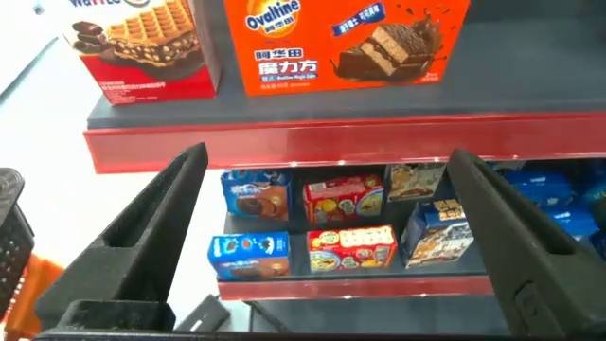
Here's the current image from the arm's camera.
Input: Would point (175, 120) be more than 110 millimeters from the camera in this shot? Reply YES or NO.
Output: YES
Input: Would point (558, 113) be more than 130 millimeters from the camera in this shot? Reply YES or NO.
Output: YES
Input: Would point (253, 196) be more than 300 millimeters from the camera in this shot? Reply YES or NO.
Output: YES
Input: Would point (356, 98) be more than 600 millimeters from the camera in this shot? Reply YES or NO.
Output: NO
Input: Would point (225, 63) be more than 600 millimeters from the camera in this shot? Reply YES or NO.
Output: NO
